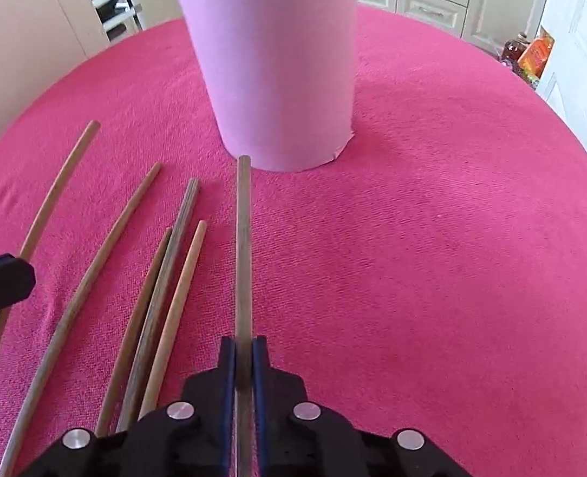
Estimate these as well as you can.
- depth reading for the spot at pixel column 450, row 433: 113 mm
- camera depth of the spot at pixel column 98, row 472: 52 mm
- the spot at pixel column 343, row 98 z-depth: 156 mm
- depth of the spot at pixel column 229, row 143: 184 mm
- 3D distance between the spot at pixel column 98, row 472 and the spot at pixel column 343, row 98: 175 mm
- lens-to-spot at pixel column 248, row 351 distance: 114 mm
